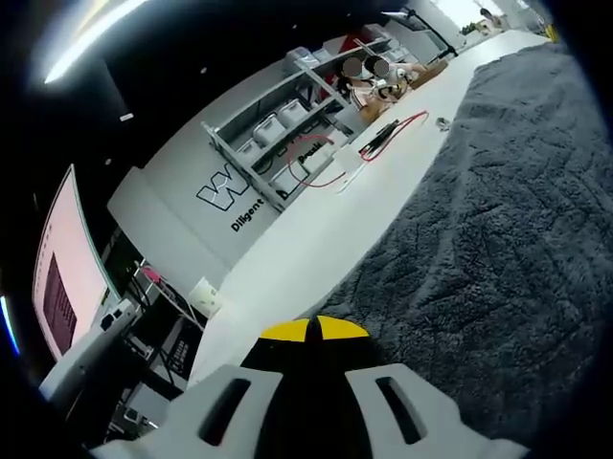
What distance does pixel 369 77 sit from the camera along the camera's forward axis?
47.38 inches

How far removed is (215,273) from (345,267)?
7.076 feet

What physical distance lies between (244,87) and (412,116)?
2846 mm

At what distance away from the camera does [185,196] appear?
1.99 metres

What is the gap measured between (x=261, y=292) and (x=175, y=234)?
212.0 cm

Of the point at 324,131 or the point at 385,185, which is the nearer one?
the point at 385,185

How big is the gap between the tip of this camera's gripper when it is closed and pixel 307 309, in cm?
3.6

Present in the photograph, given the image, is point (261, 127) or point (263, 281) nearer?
point (263, 281)

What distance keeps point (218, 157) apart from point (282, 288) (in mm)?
2372

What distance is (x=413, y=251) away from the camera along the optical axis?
11.1cm

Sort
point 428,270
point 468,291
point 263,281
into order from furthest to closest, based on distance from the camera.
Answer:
point 263,281 > point 428,270 > point 468,291

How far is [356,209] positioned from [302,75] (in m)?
2.43

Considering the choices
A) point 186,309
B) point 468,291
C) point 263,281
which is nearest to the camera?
point 468,291

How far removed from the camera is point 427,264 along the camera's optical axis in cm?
9.4

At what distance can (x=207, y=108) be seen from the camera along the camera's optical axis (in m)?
2.11

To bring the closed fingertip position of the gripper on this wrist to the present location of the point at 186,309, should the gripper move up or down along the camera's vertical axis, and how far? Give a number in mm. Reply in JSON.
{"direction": "down", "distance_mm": 770}

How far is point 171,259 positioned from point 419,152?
233.3cm

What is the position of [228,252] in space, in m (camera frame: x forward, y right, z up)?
(2.132, -0.925, -0.255)

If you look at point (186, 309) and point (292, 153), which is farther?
point (292, 153)

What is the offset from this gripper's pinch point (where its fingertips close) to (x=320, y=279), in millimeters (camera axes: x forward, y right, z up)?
(63, 11, 4)

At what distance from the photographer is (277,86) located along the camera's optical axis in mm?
1795

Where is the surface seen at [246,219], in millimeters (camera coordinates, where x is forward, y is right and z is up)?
(2229, -734, 122)

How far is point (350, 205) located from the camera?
0.942 feet

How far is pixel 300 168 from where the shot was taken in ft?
7.46

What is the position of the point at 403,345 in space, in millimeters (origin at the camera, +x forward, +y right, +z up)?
(71, 40, -50)

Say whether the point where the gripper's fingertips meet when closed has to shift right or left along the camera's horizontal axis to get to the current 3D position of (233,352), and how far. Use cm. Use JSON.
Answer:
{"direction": "left", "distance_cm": 9.1}

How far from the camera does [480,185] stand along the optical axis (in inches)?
3.66
